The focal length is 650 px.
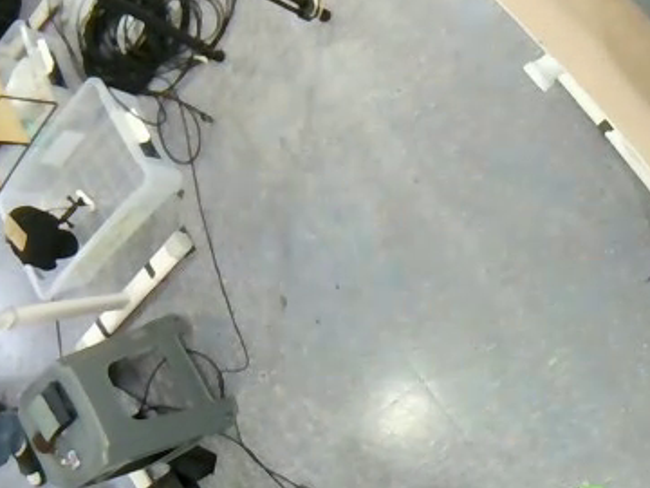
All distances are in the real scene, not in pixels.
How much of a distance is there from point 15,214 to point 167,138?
48.0 cm

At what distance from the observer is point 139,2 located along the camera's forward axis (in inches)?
67.78

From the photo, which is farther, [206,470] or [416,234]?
[206,470]

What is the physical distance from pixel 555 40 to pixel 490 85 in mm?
913

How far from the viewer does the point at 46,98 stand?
1735 millimetres

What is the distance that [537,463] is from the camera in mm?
1320

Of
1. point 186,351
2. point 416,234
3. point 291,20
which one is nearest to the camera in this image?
point 416,234

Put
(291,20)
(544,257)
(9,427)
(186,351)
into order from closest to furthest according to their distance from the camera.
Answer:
(544,257) < (291,20) < (186,351) < (9,427)

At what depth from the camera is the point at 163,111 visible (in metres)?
1.72

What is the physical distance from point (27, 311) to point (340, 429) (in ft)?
2.60

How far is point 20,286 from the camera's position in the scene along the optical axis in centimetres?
207.9

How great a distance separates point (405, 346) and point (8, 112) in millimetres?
1257

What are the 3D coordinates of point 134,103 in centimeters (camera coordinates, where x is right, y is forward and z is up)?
(-53.7, 176.4, 39.8)

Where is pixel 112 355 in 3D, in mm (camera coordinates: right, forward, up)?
(-504, 1471, -249)

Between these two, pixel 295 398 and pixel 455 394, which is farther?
pixel 295 398

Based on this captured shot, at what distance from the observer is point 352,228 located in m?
1.49

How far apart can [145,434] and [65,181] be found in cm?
85.1

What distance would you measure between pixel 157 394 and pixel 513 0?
4.984 ft

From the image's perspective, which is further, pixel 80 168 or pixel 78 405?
pixel 80 168

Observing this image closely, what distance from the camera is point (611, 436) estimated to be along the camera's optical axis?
4.105ft

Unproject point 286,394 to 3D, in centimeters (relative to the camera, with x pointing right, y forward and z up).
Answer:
(-9.9, 157.6, -36.7)

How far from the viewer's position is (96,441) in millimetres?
1321

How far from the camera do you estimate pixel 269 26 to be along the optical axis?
1578 mm
